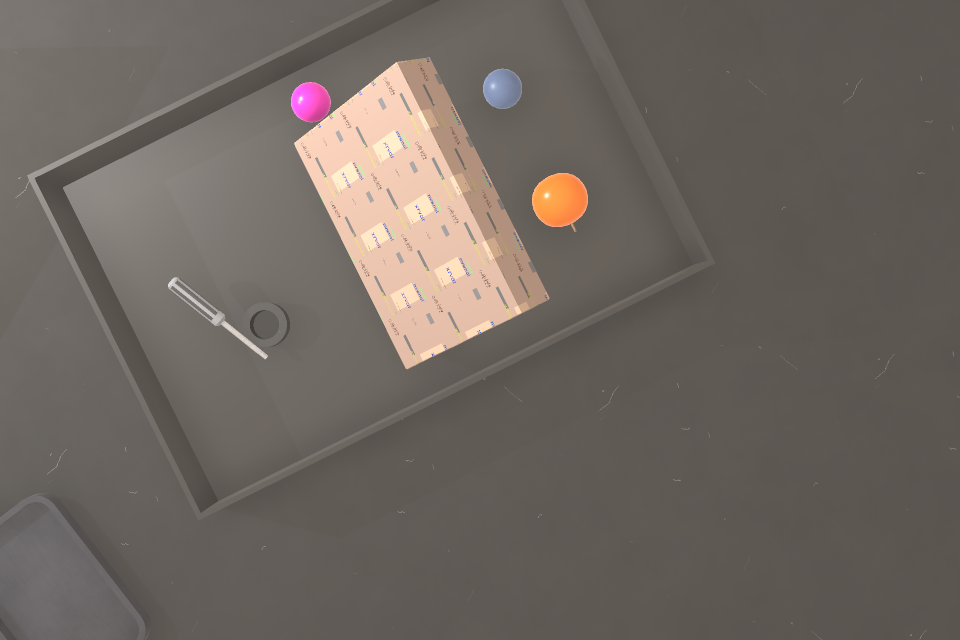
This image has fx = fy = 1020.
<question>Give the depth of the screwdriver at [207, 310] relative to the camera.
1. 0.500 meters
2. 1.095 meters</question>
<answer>2</answer>
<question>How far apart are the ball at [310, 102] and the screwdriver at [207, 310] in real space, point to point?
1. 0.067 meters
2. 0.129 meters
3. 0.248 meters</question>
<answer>3</answer>
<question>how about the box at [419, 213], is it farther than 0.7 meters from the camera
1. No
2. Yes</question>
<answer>2</answer>
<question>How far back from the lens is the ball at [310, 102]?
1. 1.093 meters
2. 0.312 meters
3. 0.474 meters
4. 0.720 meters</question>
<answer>1</answer>
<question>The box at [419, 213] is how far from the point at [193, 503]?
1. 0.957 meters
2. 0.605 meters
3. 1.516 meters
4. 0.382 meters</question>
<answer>4</answer>
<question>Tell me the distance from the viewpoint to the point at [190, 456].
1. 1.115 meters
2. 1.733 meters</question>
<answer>1</answer>
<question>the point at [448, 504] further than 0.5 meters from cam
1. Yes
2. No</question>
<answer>1</answer>
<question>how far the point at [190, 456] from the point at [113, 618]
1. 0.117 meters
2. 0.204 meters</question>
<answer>2</answer>
